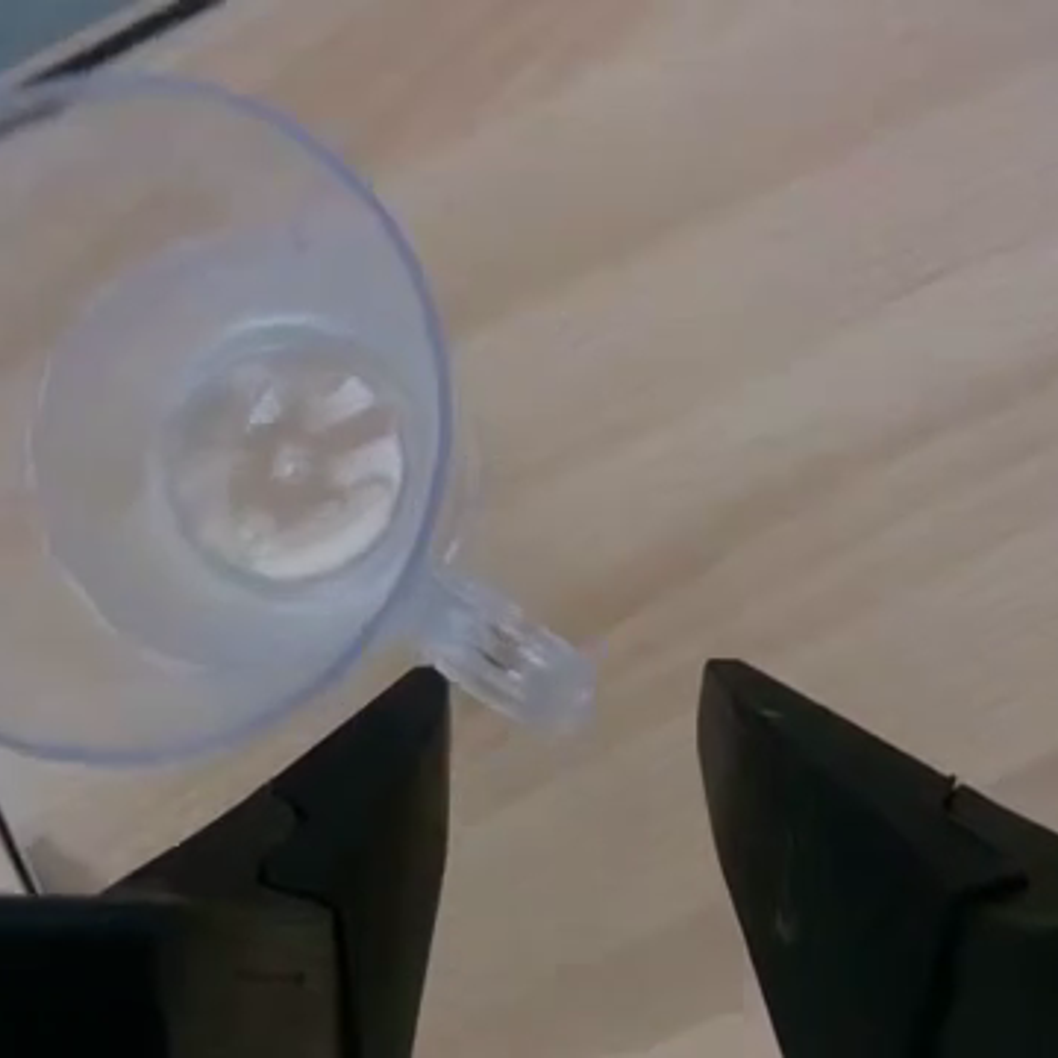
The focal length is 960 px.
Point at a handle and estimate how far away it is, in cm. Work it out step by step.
Pixel: (509, 662)
Endpoints: (428, 603), (586, 716)
Apparent size = sqrt((586 - 428)**2 + (716 - 603)**2) = 194 px
Actual size ~ 3.7 cm
Depth = focal length * actual size / apparent size = 960 * 3.7 / 194 = 18.3 cm
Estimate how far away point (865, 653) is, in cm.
17.7
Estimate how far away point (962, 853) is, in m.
0.061
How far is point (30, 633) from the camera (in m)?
0.186
